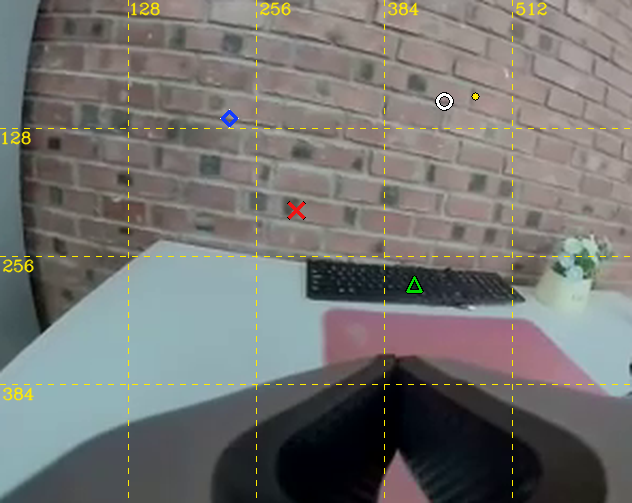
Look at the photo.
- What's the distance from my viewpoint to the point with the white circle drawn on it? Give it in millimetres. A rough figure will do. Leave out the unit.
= 554
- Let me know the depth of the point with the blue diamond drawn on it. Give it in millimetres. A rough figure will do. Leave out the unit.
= 578
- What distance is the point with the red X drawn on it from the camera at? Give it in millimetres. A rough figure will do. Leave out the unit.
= 645
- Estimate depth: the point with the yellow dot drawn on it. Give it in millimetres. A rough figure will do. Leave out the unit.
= 546
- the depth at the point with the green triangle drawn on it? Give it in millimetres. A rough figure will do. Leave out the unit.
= 594
